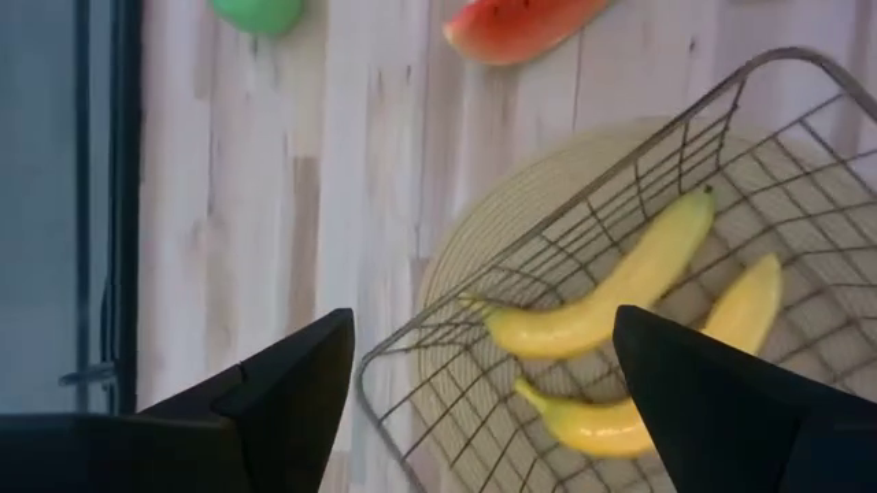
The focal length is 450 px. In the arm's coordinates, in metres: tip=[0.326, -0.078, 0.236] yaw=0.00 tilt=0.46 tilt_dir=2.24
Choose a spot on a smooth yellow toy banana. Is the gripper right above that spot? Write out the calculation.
Smooth yellow toy banana: at (600, 430)
Where the gripper would land: (551, 277)
Error right in the image ~ 0.035 m
Error up in the image ~ -0.103 m
Image right, in the arm's axes = (cos(yaw), sin(yaw)) = (cos(0.00), sin(0.00)) = (1.000, 0.000)
Image up, in the arm's axes = (-sin(yaw), cos(yaw)) = (0.000, 1.000)
Move = error right * image right + error up * image up = 0.035 * (1.000, 0.000) + (-0.103) * (0.000, 1.000) = (0.035, -0.103) m
New position = tip + move = (0.326, -0.078) + (0.035, -0.103) = (0.361, -0.181) m
Distance to move = sqrt(0.035**2 + (-0.103)**2) = 0.109 m
Lined up (within 0.02 m)? 0.109 >= 0.02, so no
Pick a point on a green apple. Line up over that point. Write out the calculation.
Green apple: at (266, 19)
Where the gripper would land: (551, 277)
Error right in the image ~ -0.228 m
Error up in the image ~ 0.216 m
Image right, in the arm's axes = (cos(yaw), sin(yaw)) = (cos(0.00), sin(0.00)) = (1.000, 0.000)
Image up, in the arm's axes = (-sin(yaw), cos(yaw)) = (0.000, 1.000)
Move = error right * image right + error up * image up = -0.228 * (1.000, 0.000) + 0.216 * (0.000, 1.000) = (-0.228, 0.216) m
New position = tip + move = (0.326, -0.078) + (-0.228, 0.216) = (0.098, 0.138) m
Distance to move = sqrt((-0.228)**2 + 0.216**2) = 0.314 m
Lined up before the move (within 0.02 m)? 0.314 >= 0.02, so no
